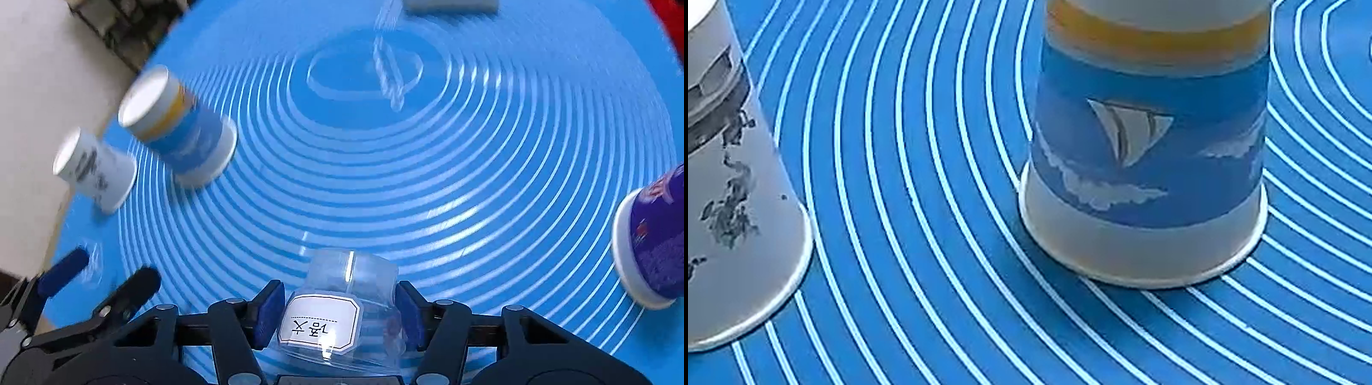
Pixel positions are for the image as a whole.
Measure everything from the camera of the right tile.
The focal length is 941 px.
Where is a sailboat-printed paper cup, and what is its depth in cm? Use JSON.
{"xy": [1152, 86], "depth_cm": 20.0}
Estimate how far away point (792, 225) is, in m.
0.227
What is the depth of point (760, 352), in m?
0.211
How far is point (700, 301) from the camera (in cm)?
20.4
